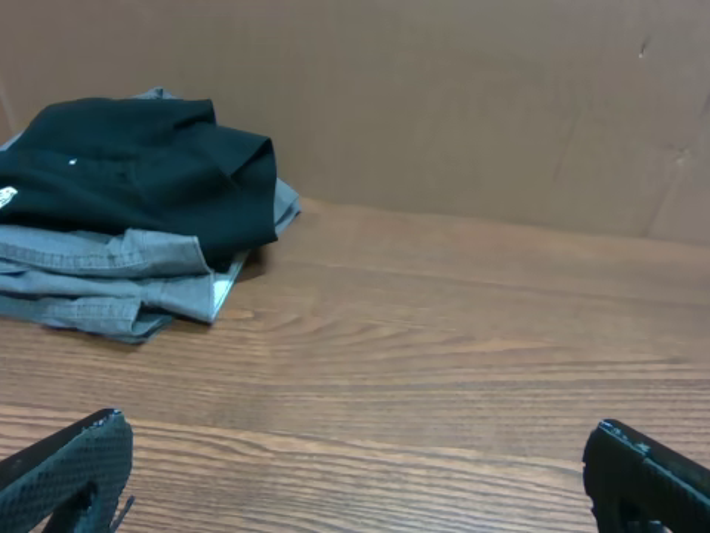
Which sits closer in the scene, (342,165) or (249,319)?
(249,319)

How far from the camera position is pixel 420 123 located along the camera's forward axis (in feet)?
1.834

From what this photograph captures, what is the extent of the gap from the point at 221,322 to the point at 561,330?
0.959 ft

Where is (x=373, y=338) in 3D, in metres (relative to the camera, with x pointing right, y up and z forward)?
(0.015, -0.058, 0.388)

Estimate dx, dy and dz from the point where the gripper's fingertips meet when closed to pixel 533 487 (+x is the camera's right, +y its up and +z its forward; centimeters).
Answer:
(10.5, -9.8, 18.7)

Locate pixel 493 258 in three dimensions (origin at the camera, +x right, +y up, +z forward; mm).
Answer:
(152, 9, 526)

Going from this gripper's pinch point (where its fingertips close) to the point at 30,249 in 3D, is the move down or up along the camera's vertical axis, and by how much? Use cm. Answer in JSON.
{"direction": "up", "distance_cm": 4.6}

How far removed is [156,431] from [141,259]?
0.130m

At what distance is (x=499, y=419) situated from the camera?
325mm

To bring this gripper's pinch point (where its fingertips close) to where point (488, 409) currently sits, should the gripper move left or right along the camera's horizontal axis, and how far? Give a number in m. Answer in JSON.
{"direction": "right", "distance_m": 0.093}

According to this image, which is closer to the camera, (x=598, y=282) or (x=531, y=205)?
(x=598, y=282)

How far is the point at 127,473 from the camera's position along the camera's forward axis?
0.096 metres

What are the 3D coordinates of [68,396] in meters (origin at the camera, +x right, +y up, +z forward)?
(-0.182, -0.083, 0.306)

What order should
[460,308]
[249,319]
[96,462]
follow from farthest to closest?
[460,308]
[249,319]
[96,462]

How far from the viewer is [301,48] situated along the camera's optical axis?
52.3cm

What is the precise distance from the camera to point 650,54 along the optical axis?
509 millimetres

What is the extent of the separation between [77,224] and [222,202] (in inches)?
4.33

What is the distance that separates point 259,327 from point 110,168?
17.9 cm

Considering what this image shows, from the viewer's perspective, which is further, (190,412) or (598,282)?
(598,282)

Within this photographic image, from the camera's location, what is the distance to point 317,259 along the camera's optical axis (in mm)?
484

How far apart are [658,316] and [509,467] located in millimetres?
269

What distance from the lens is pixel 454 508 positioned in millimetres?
266

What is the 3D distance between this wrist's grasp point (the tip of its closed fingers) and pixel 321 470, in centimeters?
20.3

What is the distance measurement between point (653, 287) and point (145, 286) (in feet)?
1.630

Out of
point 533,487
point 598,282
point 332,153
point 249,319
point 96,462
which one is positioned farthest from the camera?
point 332,153

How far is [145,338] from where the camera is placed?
1.163ft

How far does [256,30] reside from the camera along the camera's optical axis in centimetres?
51.6
